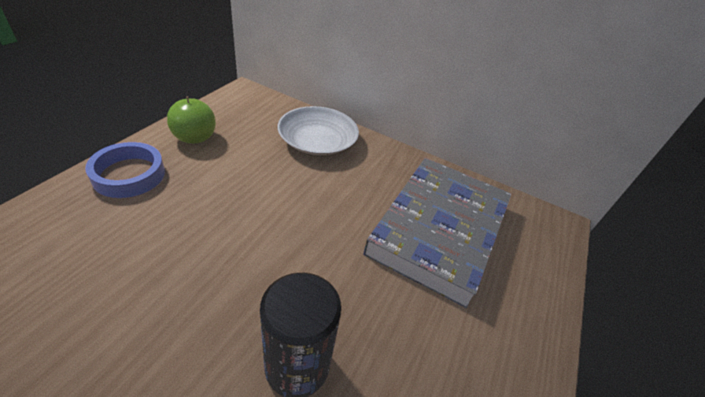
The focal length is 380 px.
Question: Tell me the distance between the book at (x=440, y=231) and the can at (x=299, y=332). Answer in cm. Leave out the unit.
Answer: 27.8

Question: From this vantage point, how far off is the bowl at (x=318, y=130)? Answer in cm. Leave out the unit.
Answer: 69.2

Question: What's the length of the vector from the bowl at (x=318, y=130) to pixel (x=406, y=202)? Answer in cm. Leave out the unit.
Answer: 24.0

Question: Of the can at (x=299, y=332) and the book at (x=440, y=231), is the latter farther from the camera? Return a boolean.
Answer: true

Question: Could you work out the distance between pixel (x=318, y=153) and pixel (x=430, y=234)? Answer in cm. Leave out the unit.
Answer: 22.5

Question: From this vantage point, how far off is pixel (x=448, y=194)? Answer in cm. Leave out the unit.
Answer: 56.9

Question: Checking: how far is pixel (x=108, y=67) from my camera right now? Answer in cm. Leave out the unit.
Answer: 198.1

